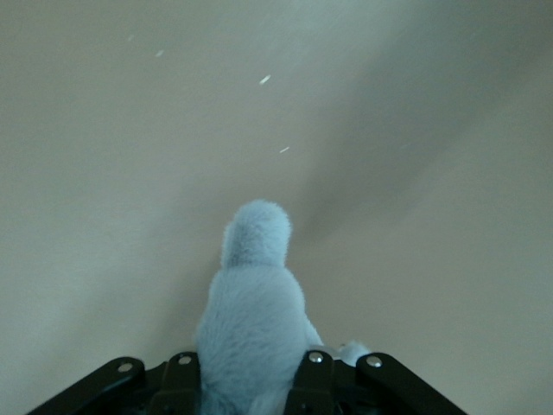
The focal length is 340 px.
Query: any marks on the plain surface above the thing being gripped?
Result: a few short white streaks
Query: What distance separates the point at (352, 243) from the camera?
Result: 0.305 m
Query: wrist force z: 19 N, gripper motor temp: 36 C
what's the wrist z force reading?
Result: The wrist z force reads 19 N.
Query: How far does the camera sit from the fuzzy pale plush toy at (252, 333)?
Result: 0.115 m
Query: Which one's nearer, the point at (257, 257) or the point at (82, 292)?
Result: the point at (257, 257)
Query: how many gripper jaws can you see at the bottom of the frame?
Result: two
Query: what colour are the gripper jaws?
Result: black
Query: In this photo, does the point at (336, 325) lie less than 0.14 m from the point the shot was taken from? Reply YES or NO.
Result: NO
